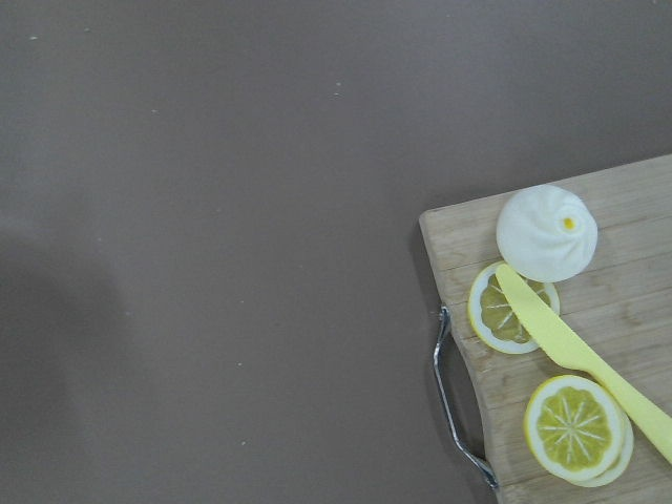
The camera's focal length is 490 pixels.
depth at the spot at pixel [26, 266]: 12.3 in
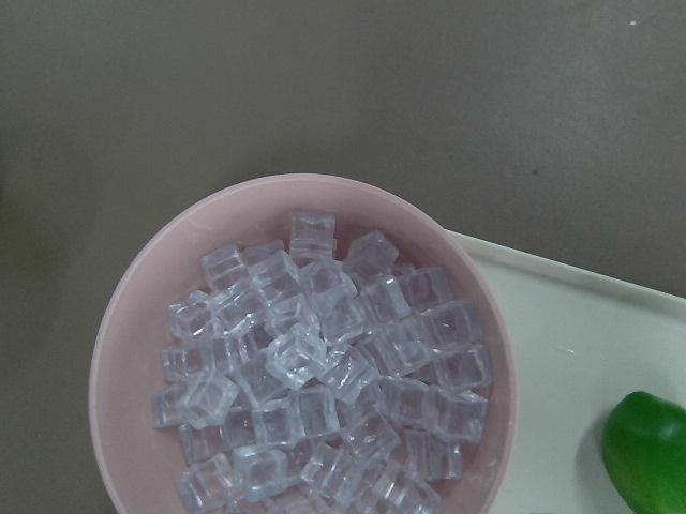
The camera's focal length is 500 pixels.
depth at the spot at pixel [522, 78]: 13.4 in
